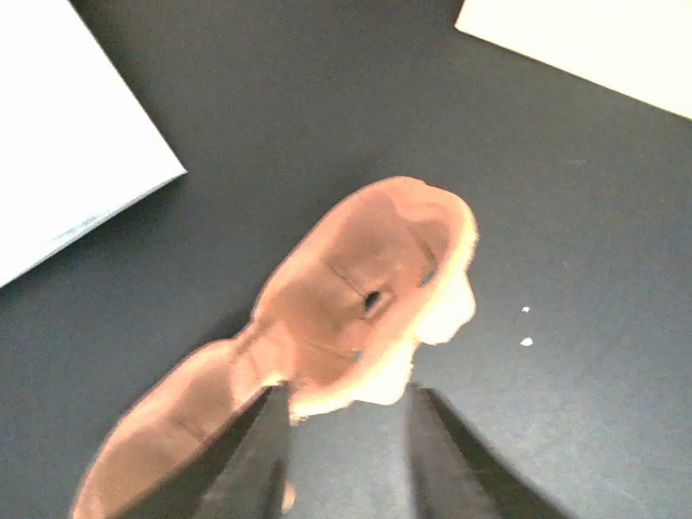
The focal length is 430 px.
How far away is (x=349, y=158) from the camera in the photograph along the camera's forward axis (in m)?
0.229

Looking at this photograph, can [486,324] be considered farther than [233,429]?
Yes

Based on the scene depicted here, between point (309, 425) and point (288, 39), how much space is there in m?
0.209

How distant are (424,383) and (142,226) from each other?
6.80 inches

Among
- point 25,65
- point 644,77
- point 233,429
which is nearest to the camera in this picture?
point 233,429

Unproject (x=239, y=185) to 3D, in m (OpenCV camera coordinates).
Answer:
(-0.058, -0.041, 0.228)

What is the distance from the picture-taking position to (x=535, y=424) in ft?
0.727

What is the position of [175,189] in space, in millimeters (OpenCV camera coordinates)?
(-93, -39, 229)

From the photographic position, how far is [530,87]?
0.230m

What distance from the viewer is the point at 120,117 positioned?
0.210 m

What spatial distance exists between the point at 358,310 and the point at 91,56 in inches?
7.22

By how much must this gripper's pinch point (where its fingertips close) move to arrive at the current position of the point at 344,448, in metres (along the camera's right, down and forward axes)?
(-0.002, 0.065, 0.126)

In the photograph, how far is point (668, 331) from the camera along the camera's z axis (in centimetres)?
22.3

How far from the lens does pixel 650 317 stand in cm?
22.4

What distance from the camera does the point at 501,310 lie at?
0.224 meters

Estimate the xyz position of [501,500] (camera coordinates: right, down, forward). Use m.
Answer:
(0.019, 0.029, 0.052)

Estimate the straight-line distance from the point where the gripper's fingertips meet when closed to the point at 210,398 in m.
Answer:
0.143

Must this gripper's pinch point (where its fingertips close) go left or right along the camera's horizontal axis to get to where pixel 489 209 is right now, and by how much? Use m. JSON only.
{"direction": "right", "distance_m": 0.075}

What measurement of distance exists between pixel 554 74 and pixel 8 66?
26.9 cm

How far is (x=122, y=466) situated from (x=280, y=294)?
0.380 feet

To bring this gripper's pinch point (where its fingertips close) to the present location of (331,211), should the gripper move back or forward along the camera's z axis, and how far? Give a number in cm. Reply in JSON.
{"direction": "forward", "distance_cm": 13.1}

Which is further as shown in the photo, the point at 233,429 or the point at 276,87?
the point at 276,87

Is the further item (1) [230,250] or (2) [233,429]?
(1) [230,250]

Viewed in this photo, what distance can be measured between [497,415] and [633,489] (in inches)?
3.17

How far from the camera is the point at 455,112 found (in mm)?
229

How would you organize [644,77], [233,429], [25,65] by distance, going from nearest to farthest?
[233,429] → [25,65] → [644,77]

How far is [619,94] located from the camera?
229 mm
